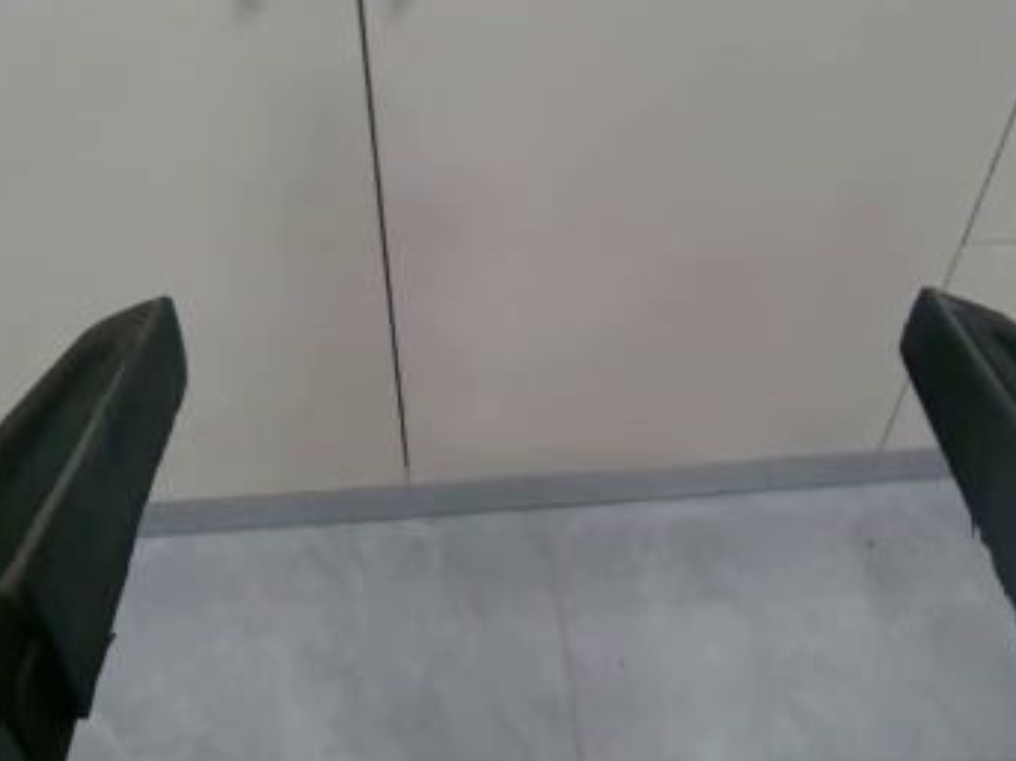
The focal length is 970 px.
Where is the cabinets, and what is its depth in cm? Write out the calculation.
Position in the image: (660, 123)
Endpoints: (381, 151), (990, 151)
Apparent span = 990 - 381 = 609 px
True span: about 40.9 cm
Depth = focal length * true span / apparent span = 970 * 40.9 / 609 = 65.1 cm
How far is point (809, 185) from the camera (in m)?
0.658
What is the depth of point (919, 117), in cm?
62.8
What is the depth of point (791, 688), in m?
0.829
